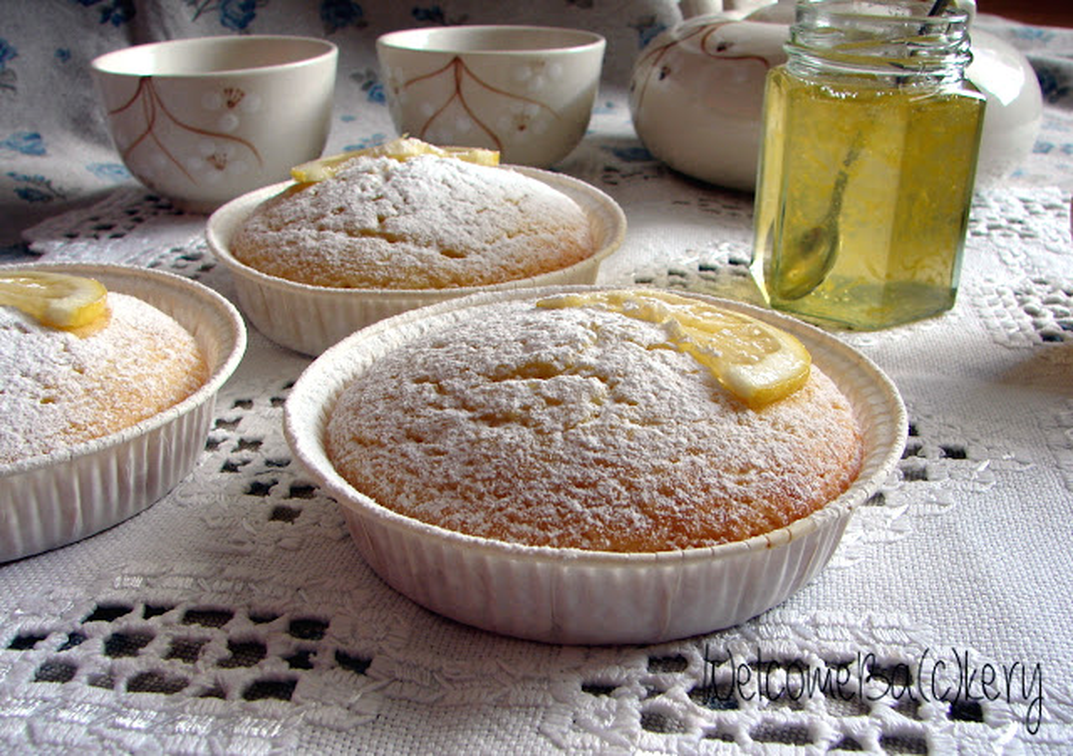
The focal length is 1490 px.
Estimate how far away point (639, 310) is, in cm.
32.3
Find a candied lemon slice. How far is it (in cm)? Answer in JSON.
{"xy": [715, 341], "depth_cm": 31.2}
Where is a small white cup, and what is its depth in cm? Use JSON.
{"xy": [217, 113], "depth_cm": 46.2}
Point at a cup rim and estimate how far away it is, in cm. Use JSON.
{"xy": [220, 41], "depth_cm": 52.0}
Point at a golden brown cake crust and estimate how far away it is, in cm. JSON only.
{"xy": [584, 438], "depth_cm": 29.2}
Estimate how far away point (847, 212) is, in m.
0.378
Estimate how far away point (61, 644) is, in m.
0.289
